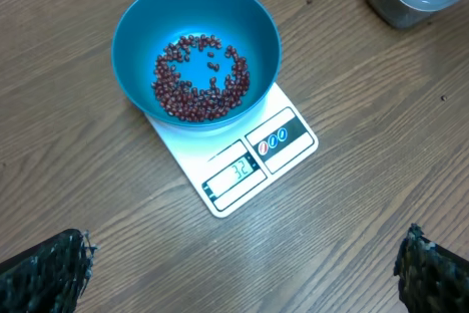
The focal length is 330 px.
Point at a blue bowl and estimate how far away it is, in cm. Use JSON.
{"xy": [197, 6], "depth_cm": 37.0}
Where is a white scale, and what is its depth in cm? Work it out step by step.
Location: (232, 158)
Edges: (183, 169), (288, 99)
Apparent span = √((288 - 183)² + (169 - 99)²) = 126 px
Actual span ≈ 15.1 cm
Distance from the camera = focal length × actual span / apparent span = 330 × 15.1 / 126 = 39.5 cm
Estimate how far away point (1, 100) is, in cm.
39.8
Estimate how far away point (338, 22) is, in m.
0.467
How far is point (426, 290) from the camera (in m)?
0.083
